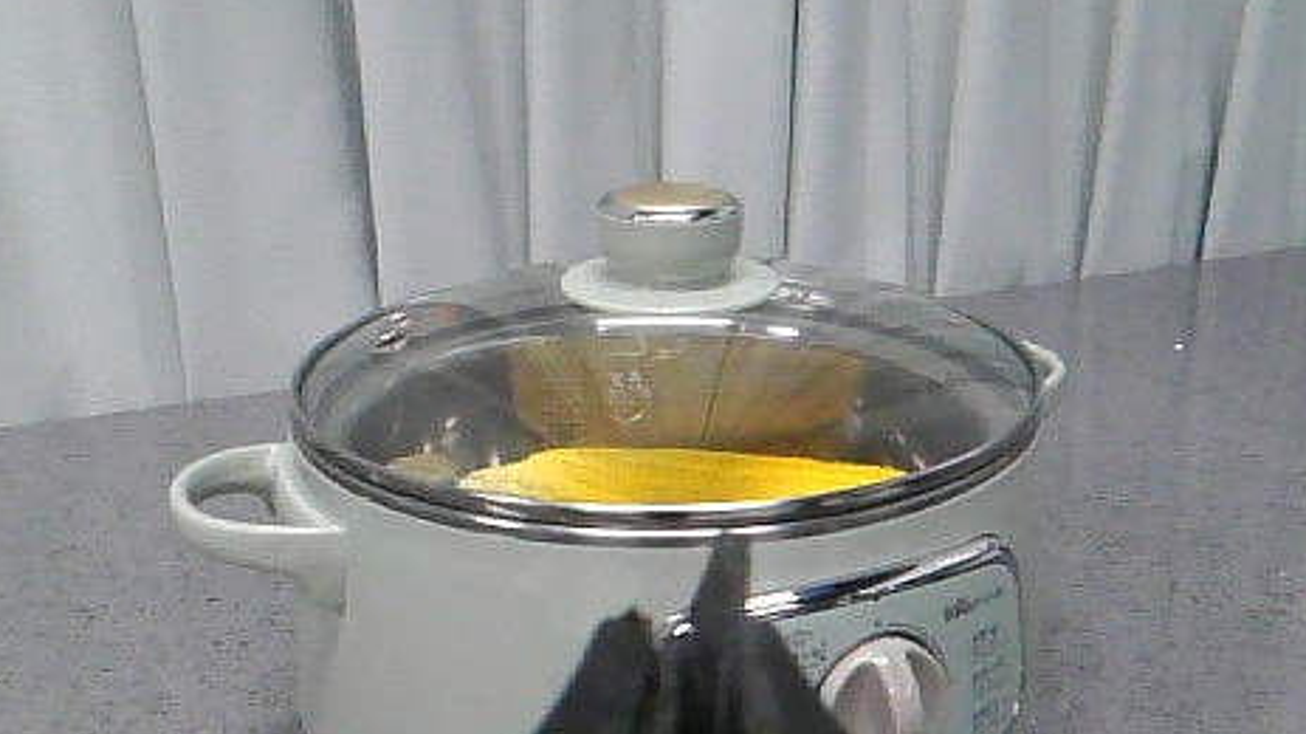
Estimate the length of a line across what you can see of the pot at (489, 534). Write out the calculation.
Real size: about 23.7 cm
Opposite edges: (188, 533), (1031, 498)
Size in the image = sqrt((1031 - 188)^2 + (533 - 498)^2) = 844 px
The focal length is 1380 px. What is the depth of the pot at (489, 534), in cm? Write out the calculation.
Distance = focal length * real size / size in the image = 1380 * 23.7 / 844 = 38.8 cm
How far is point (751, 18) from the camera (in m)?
0.89
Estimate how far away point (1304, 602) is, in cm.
59.4
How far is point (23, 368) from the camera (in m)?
0.80
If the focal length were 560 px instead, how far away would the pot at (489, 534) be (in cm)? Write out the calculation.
Distance = focal length * real size / size in the image = 560 * 23.7 / 844 = 15.7 cm
